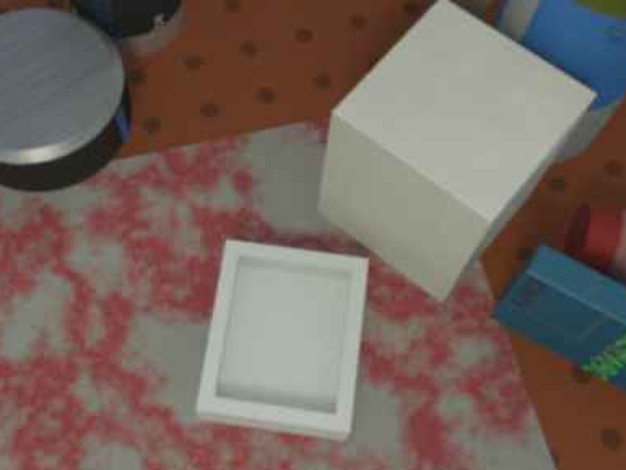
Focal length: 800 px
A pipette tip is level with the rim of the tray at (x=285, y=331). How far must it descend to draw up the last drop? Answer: approx. 0.4 inches
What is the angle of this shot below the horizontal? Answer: approx. 64°
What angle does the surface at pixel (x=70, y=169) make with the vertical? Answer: approx. 0°
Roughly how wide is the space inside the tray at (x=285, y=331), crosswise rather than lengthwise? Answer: approx. 2.0 inches
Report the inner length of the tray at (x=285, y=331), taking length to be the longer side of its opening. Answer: approx. 2.5 inches
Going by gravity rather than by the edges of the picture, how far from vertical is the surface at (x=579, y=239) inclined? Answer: approx. 0°
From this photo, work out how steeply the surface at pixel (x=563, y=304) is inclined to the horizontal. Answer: approx. 90°
